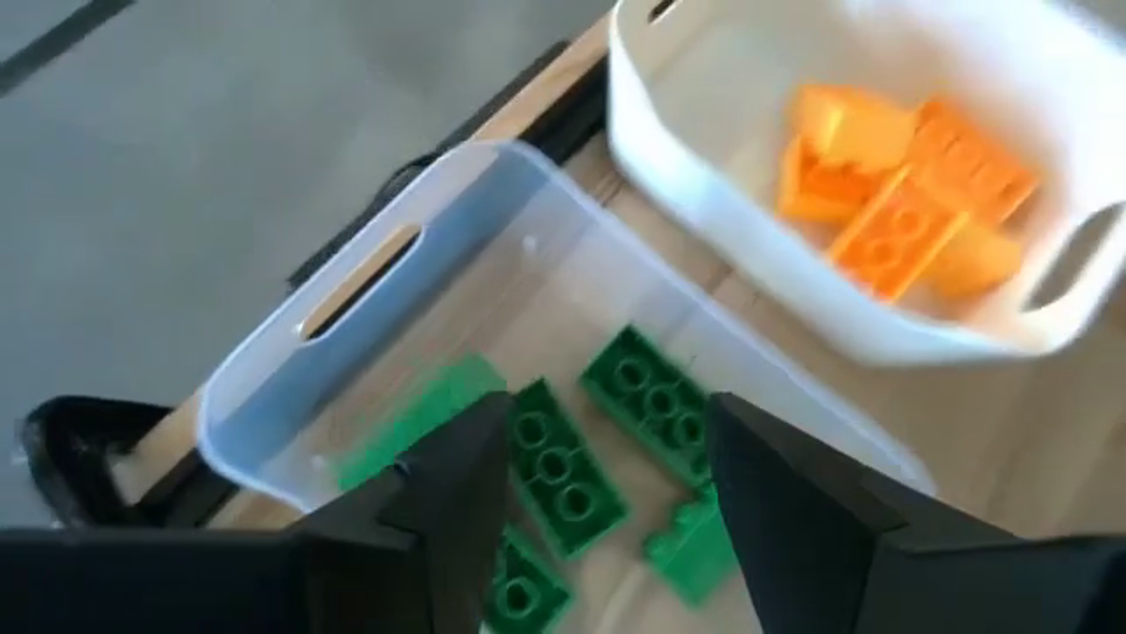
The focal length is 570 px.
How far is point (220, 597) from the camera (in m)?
0.035
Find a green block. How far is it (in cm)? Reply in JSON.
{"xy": [569, 493], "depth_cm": 22.0}
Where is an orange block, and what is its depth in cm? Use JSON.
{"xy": [892, 238], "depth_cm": 23.6}
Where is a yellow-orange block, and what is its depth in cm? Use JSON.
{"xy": [854, 125], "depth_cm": 22.9}
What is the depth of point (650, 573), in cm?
23.4
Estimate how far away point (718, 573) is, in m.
0.204
